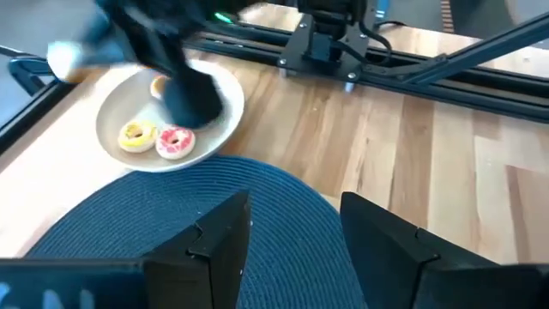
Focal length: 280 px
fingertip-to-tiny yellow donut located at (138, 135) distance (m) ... 0.325
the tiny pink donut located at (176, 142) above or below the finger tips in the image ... above
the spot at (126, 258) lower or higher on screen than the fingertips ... lower
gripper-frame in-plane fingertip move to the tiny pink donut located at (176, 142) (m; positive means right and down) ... -0.142, 0.049
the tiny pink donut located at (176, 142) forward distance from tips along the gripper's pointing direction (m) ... 0.249
